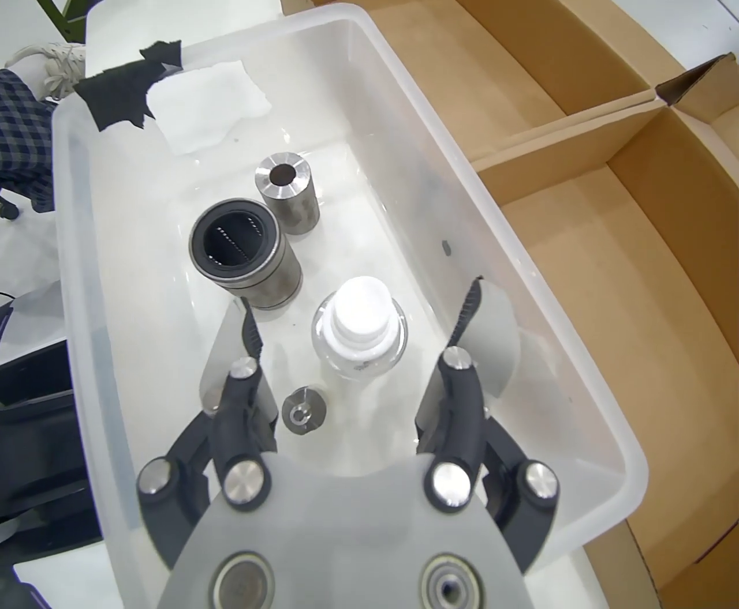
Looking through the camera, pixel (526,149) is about 16.8 cm away.
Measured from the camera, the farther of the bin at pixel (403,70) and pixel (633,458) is the bin at pixel (403,70).
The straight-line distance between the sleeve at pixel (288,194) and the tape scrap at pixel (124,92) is 11.2 cm.
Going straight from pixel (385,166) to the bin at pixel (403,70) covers 6.6 cm.
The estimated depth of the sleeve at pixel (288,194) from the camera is 18.1 cm.
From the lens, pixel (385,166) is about 20.6 cm away.
